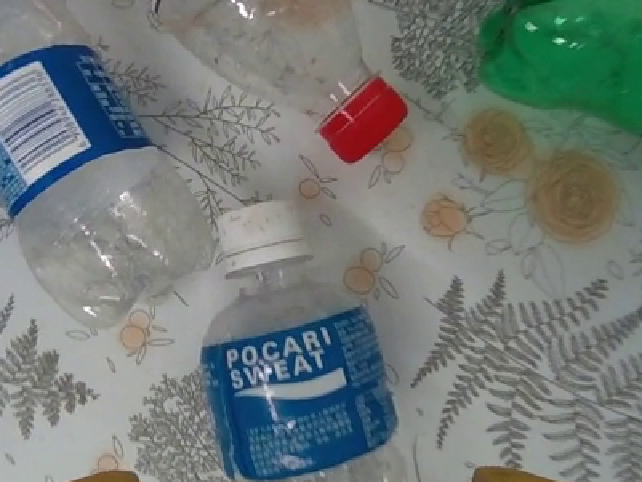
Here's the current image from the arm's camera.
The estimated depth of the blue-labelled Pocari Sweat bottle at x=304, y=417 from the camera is 19.3 cm.
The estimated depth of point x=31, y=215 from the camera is 20.2 cm.
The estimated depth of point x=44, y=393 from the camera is 24.8 cm.
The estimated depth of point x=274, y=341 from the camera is 19.5 cm.
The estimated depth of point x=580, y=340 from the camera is 26.9 cm.
